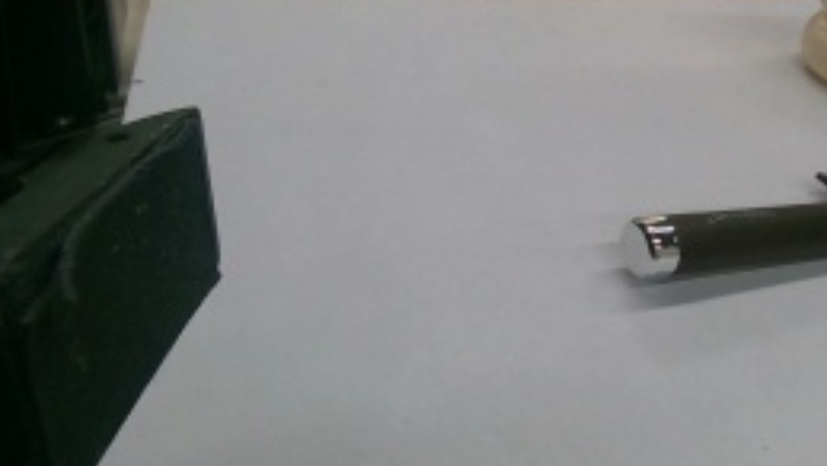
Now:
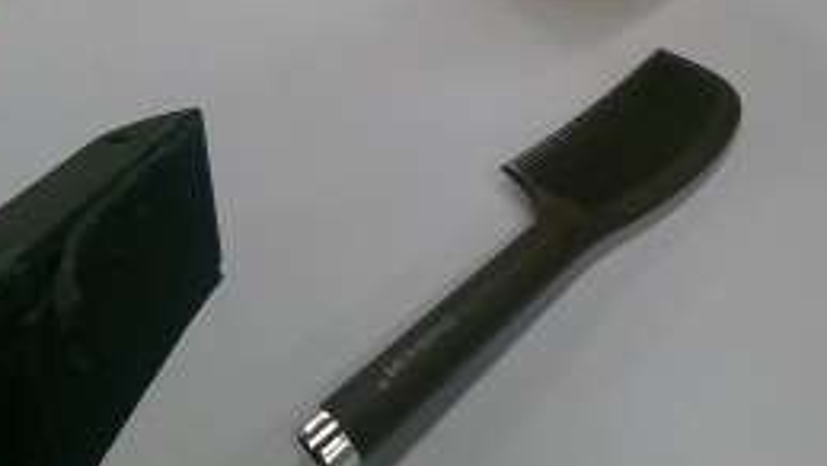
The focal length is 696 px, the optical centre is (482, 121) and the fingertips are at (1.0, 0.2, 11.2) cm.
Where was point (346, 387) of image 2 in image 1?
[681, 215]
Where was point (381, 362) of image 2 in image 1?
[710, 213]
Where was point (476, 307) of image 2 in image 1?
[791, 219]
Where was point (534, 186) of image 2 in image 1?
out of view
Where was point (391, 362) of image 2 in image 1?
[719, 214]
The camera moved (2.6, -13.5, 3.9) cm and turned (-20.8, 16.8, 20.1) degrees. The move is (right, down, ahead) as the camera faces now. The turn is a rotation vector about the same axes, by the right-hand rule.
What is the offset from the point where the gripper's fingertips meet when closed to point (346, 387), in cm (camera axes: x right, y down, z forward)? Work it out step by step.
Same point in image 1: (681, 215)
Lens distortion: small
Without the rotation = (681, 215) rotated by (20.8, -16.8, -20.1) degrees = (452, -75)
Parallax in y = -75 - 387 = -462 px
Pixels from centre = -75 - 121 = -196 px
Depth = (focal length · move down - pixels from centre · move ahead) / parallax = (696 · (-13.5) - (-196) · 3.9) / (-462) = (-9396 - (-764.4)) / (-462) = -8631.6 / (-462) = 18.7 cm
Right of the camera = (x - centre x) · depth / focal length = (346 - 482) · 18.7 / 696 = -3.7 cm
Down from the camera = (y - centre y) · depth / focal length = (387 - 121) · 18.7 / 696 = 7.1 cm
Offset = (right, down, depth) - fingertips = (-3.7, 7.1, 18.7) - (1.0, 0.2, 11.2) = (-4.7, 6.9, 7.5) cm
Between the fingers? no
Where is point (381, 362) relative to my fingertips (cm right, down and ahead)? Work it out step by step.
Same point in image 1: (710, 213)
Lens distortion: small
Without the rotation = (710, 213) rotated by (20.8, -16.8, -20.1) degrees = (477, -86)
Parallax in y = -86 - 362 = -448 px
Pixels from centre = -86 - 121 = -207 px
Depth = (focal length · move down - pixels from centre · move ahead) / parallax = (696 · (-13.5) - (-207) · 3.9) / (-448) = (-9396 - (-807.3)) / (-448) = -8588.7 / (-448) = 19.2 cm
Right of the camera = (x - centre x) · depth / focal length = (381 - 482) · 19.2 / 696 = -2.8 cm
Down from the camera = (y - centre y) · depth / focal length = (362 - 121) · 19.2 / 696 = 6.6 cm
Offset = (right, down, depth) - fingertips = (-2.8, 6.6, 19.2) - (1.0, 0.2, 11.2) = (-3.8, 6.4, 8.0) cm
Between the fingers? no
